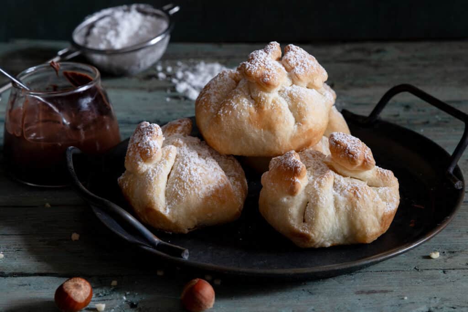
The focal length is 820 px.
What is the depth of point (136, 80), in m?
0.708
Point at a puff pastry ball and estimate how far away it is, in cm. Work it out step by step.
Location: (266, 103)
Endpoints: (198, 127), (325, 84)
Size in the image = √((325 − 198)² + (127 − 84)²) = 134 px
True size ≈ 7.7 cm
Distance from the camera = focal length × true size ÷ size in the image = 820 × 7.7 ÷ 134 = 47.1 cm
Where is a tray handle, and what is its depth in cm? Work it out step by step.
Location: (120, 212)
Endpoints: (66, 167), (187, 258)
Size in the image = √((187 − 66)² + (258 − 167)²) = 151 px
True size ≈ 8.0 cm
Distance from the camera = focal length × true size ÷ size in the image = 820 × 8.0 ÷ 151 = 43.4 cm
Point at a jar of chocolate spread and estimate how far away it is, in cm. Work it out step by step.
Location: (55, 121)
Endpoints: (14, 178), (95, 67)
Size in the image = √((95 − 14)² + (178 − 67)²) = 137 px
True size ≈ 8.7 cm
Distance from the camera = focal length × true size ÷ size in the image = 820 × 8.7 ÷ 137 = 52.1 cm
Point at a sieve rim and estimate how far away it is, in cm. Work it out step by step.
Location: (132, 47)
Endpoints: (72, 43), (173, 21)
Size in the image = √((173 − 72)² + (43 − 21)²) = 103 px
True size ≈ 9.0 cm
Distance from the camera = focal length × true size ÷ size in the image = 820 × 9.0 ÷ 103 = 71.7 cm
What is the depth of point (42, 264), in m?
0.457
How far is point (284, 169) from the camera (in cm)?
44.2
